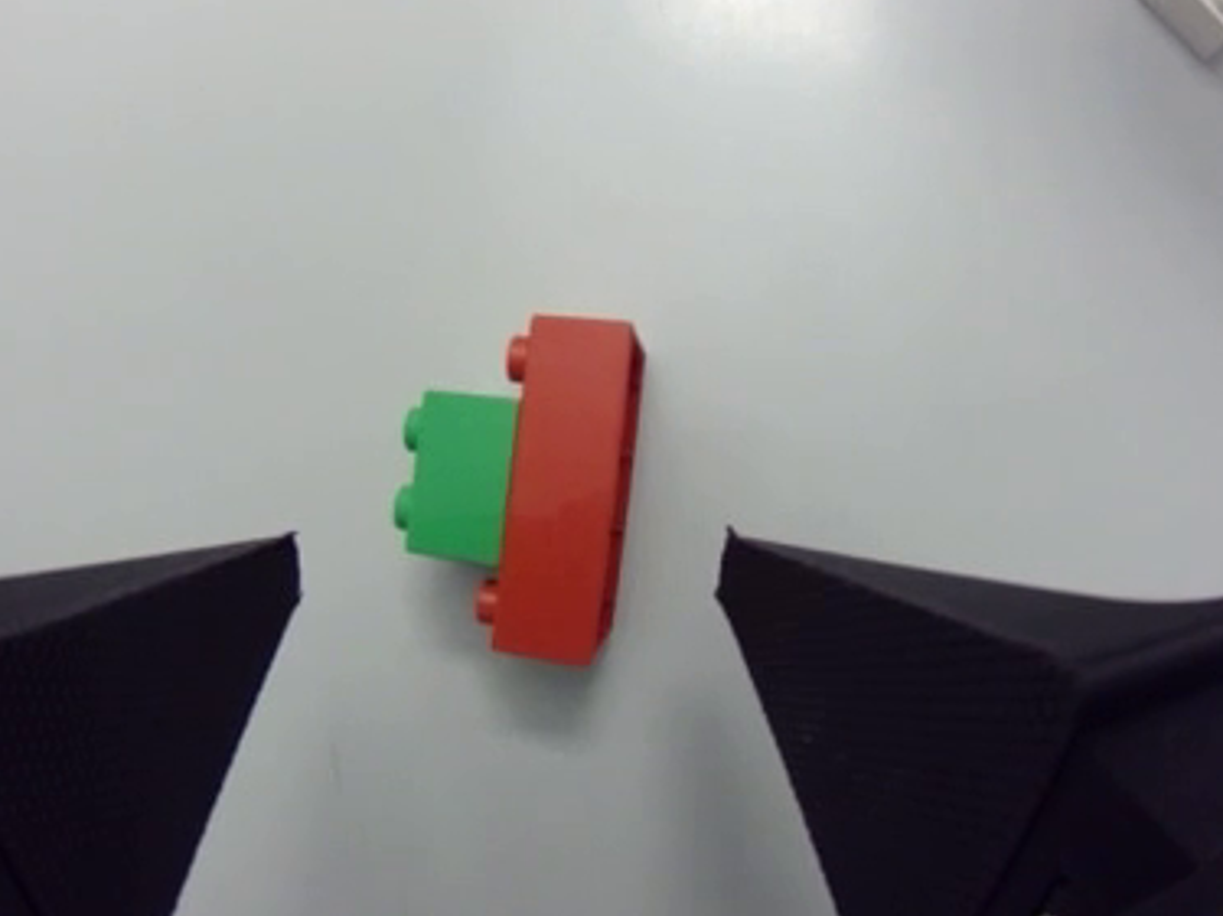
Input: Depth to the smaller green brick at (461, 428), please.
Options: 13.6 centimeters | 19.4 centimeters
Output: 13.6 centimeters
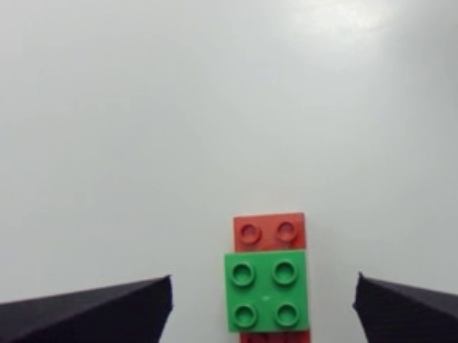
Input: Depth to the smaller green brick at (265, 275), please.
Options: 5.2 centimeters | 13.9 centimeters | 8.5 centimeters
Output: 13.9 centimeters
